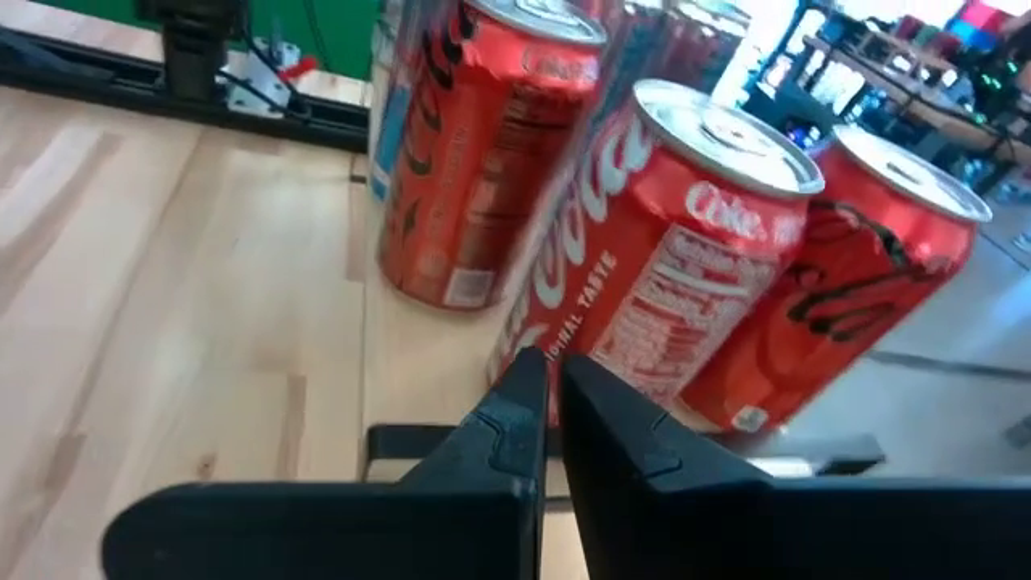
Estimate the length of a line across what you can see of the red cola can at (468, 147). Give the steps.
Actual span ≈ 5.3 cm
Opposite edges: (405, 133), (551, 167)
Span in pixels = √((551 − 405)² + (167 − 133)²) = 150 px
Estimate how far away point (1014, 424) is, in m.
2.291
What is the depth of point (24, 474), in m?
0.260
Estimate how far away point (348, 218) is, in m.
0.487
